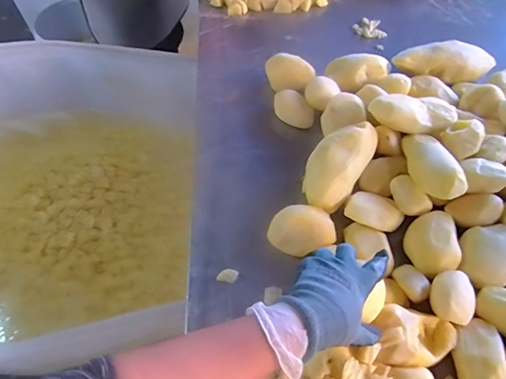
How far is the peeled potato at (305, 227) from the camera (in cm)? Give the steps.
Edge pixels: (266, 231), (336, 231)
Physical span ~ 9.3 cm
Span in pixels = 336 - 266 = 70 px
Focal length ~ 410 px
Distance from the camera = focal length * physical span / span in pixels = 410 * 9.3 / 70 = 54.5 cm
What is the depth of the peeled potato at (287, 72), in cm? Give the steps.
Edge pixels: (265, 72), (315, 72)
Physical span ~ 8.6 cm
Span in pixels = 315 - 265 = 50 px
Distance from the camera = focal length * physical span / span in pixels = 410 * 8.6 / 50 = 70.5 cm
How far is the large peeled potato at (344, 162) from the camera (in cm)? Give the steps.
Edge pixels: (362, 121), (311, 205)
Physical span ~ 13.8 cm
Span in pixels = sqrt((362 - 311)**2 + (205 - 121)**2) = 98 px
Distance from the camera = focal length * physical span / span in pixels = 410 * 13.8 / 98 = 57.7 cm
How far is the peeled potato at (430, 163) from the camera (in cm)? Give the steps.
Edge pixels: (404, 136), (458, 197)
Physical span ~ 11.1 cm
Span in pixels = sqrt((458 - 404)**2 + (197 - 136)**2) = 81 px
Distance from the camera = focal length * physical span / span in pixels = 410 * 11.1 / 81 = 56.2 cm
